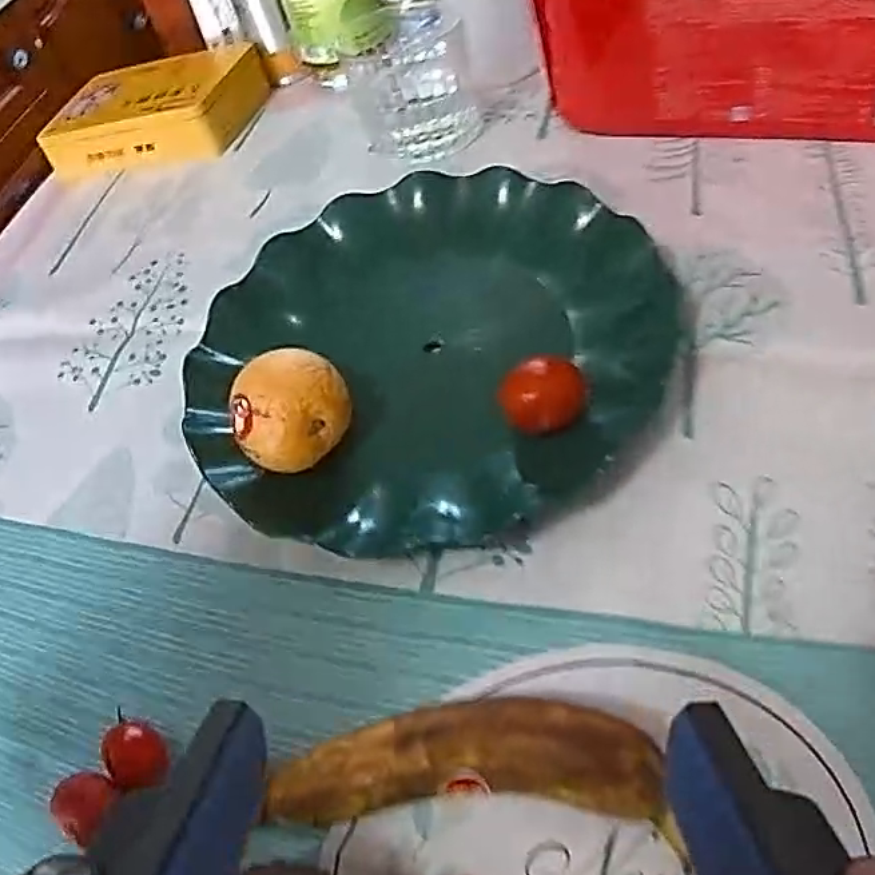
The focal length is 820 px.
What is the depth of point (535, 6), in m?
0.41
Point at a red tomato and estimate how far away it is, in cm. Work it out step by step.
Position in the image: (547, 394)
Edges: (506, 413), (583, 375)
Span in the image = √((583 - 506)² + (413 - 375)²) = 86 px
True span ≈ 3.7 cm
Distance from the camera = focal length × true span / span in the image = 820 × 3.7 / 86 = 35.3 cm
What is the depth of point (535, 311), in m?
0.39
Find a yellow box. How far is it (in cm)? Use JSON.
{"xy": [162, 110], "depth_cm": 53.4}
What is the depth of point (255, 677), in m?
0.32
